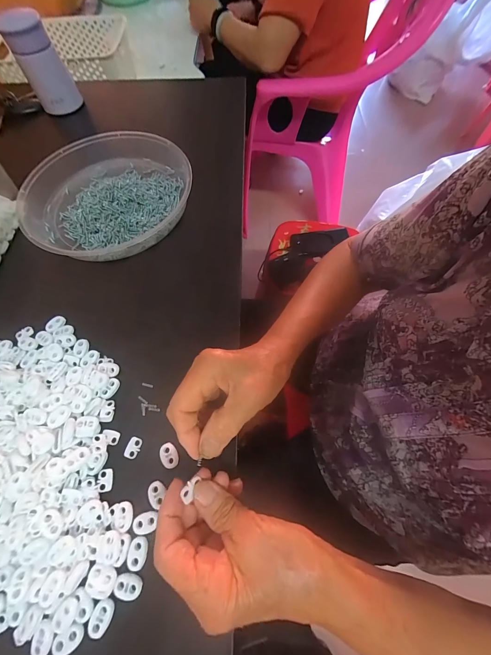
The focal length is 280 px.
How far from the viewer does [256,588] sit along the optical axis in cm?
17.1

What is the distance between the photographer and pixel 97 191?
1.293ft

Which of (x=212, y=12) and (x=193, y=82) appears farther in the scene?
(x=212, y=12)

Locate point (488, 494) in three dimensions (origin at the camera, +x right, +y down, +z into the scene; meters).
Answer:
(0.171, 0.116, 0.199)

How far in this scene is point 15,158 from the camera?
514mm

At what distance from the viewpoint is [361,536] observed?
0.38 m

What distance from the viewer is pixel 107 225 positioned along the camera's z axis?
0.38m

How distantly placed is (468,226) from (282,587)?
27.1 cm

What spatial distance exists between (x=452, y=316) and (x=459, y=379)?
49mm

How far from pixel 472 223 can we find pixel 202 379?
0.23m

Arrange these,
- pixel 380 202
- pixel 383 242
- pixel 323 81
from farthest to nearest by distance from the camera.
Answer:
pixel 380 202, pixel 323 81, pixel 383 242

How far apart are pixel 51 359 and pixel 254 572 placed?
0.919 ft

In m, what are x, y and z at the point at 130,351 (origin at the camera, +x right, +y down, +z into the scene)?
(-0.134, 0.026, 0.332)

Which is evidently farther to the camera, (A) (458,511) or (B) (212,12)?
(B) (212,12)

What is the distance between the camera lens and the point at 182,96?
581 mm

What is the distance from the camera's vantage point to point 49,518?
246 millimetres

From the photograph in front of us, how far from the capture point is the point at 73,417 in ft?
0.94

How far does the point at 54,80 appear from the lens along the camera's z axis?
1.572 ft

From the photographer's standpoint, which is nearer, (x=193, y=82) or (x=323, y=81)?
(x=193, y=82)

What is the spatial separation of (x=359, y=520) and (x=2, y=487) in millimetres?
398

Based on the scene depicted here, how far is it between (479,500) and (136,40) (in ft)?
3.80

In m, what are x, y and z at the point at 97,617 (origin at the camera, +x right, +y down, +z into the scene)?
(-0.114, 0.224, 0.232)

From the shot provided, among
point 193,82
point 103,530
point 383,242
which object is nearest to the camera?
point 103,530
